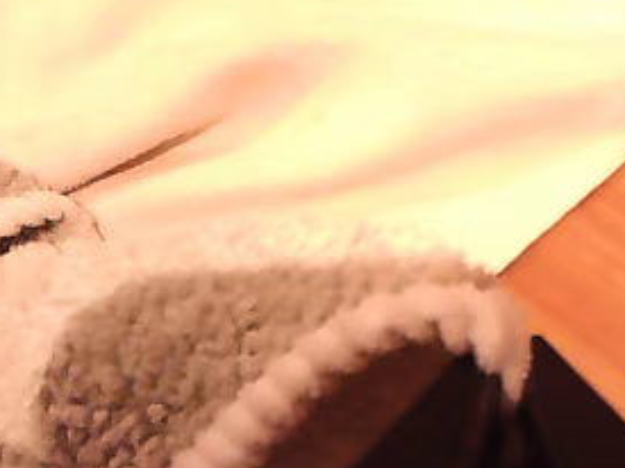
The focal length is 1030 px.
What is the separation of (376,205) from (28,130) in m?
0.108

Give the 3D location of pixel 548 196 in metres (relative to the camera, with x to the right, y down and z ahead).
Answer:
(0.069, -0.011, 0.299)

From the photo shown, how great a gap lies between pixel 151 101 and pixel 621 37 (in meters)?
0.148

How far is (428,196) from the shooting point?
0.306 m

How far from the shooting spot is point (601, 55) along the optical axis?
1.021 ft

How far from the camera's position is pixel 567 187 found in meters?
0.299

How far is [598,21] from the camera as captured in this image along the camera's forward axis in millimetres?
315

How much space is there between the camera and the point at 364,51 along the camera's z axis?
324mm

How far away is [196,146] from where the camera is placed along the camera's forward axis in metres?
0.325

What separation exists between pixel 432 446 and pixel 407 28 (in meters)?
0.240

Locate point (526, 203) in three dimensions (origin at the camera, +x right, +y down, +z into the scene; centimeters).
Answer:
(6.2, -0.9, 29.9)

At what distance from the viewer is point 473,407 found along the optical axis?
0.357 ft

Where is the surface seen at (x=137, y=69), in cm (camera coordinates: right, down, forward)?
(-5.4, -5.2, 33.4)

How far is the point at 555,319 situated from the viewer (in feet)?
0.945

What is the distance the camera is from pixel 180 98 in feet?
1.079

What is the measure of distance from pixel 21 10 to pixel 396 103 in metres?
0.123

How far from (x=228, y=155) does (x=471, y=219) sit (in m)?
0.077

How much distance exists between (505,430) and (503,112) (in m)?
0.206
